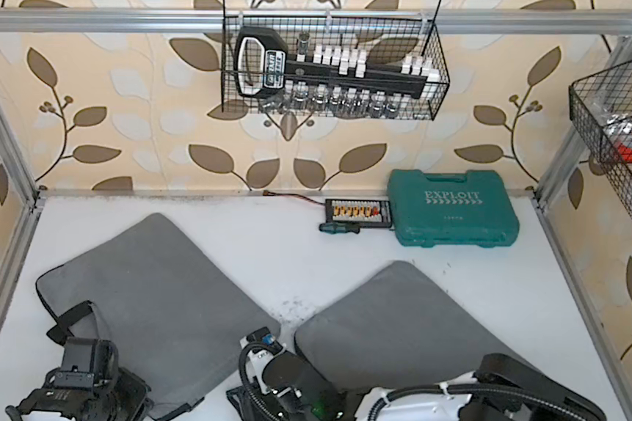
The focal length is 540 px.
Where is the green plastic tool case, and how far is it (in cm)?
(475, 209), 114.3 cm
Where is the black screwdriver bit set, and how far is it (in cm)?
(342, 216), 117.4 cm
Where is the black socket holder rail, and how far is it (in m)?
(263, 68), 0.868 m
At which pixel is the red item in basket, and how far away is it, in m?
(631, 147), 0.821 m
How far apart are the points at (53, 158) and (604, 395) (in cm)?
117.9
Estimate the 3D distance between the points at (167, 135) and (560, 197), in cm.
89.3
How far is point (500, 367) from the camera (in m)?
0.524
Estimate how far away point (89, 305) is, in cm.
98.6
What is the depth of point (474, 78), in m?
1.046
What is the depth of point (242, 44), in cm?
83.4
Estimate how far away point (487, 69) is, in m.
1.027
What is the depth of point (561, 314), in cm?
103.3
